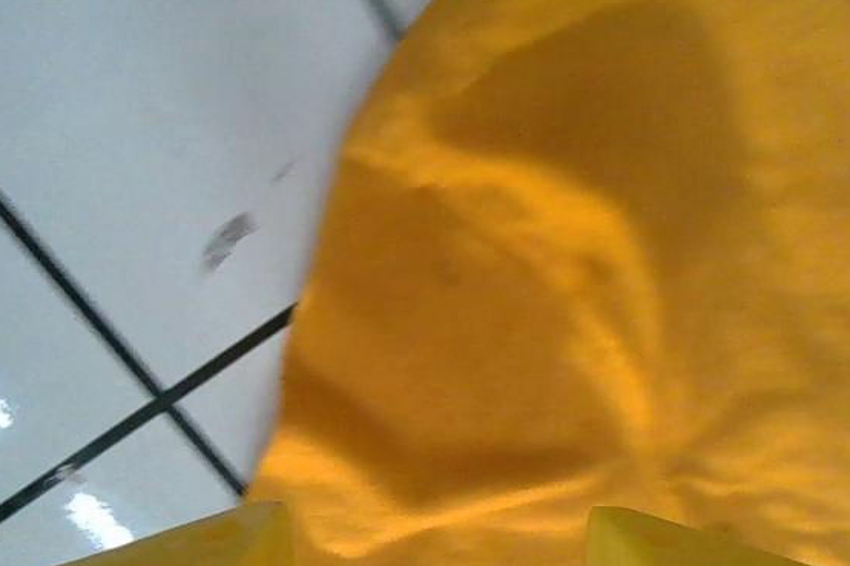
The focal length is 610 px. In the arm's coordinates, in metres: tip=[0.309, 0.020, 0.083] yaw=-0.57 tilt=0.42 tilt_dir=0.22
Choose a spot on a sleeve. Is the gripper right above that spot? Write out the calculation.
Sleeve: pixel (433, 557)
Going straight down, the gripper lands at: (355, 396)
Offset right in the picture ≈ 0.022 m
Offset up in the picture ≈ -0.051 m
Picture right, in the arm's axes = (cos(yaw), sin(yaw)) = (cos(-0.57), sin(-0.57)) = (0.842, -0.540)
Picture up, in the arm's axes = (-sin(yaw), cos(yaw)) = (0.540, 0.842)
Move = offset right * picture right + offset up * picture up = 0.022 * (0.842, -0.540) + (-0.051) * (0.540, 0.842) = (-0.009, -0.055) m
Goal = tip + move = (0.309, 0.020) + (-0.009, -0.055) = (0.300, -0.035) m
Length of the move = sqrt((-0.009)^2 + (-0.055)^2) = 0.056 m
Lined up (within 0.02 m)? 0.056 >= 0.02, so no
